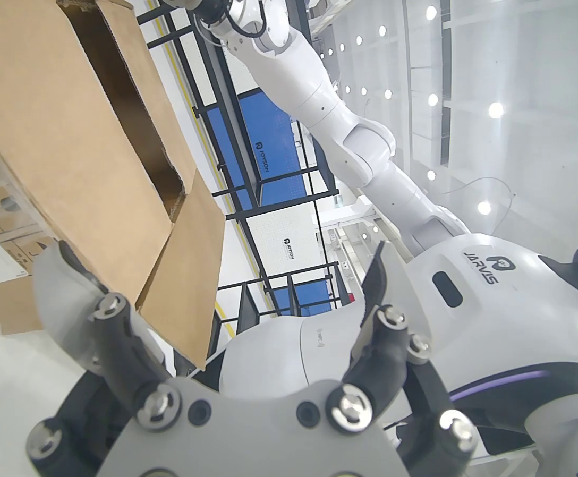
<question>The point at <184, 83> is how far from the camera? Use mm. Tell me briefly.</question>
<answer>Roughly 2674 millimeters from the viewpoint.</answer>
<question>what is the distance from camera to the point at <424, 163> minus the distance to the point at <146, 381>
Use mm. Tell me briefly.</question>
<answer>Depth difference is 5277 millimeters.</answer>
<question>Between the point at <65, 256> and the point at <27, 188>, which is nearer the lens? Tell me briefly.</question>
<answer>Should be the point at <65, 256>.</answer>
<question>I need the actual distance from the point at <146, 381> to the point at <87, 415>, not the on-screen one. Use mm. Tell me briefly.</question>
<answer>They're about 25 millimeters apart.</answer>
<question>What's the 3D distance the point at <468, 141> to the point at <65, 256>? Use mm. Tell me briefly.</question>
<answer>About 5622 millimeters apart.</answer>
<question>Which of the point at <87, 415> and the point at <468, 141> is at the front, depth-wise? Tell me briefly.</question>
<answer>The nearer one is the point at <87, 415>.</answer>
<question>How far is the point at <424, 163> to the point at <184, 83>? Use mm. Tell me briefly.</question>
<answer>About 4705 millimeters.</answer>
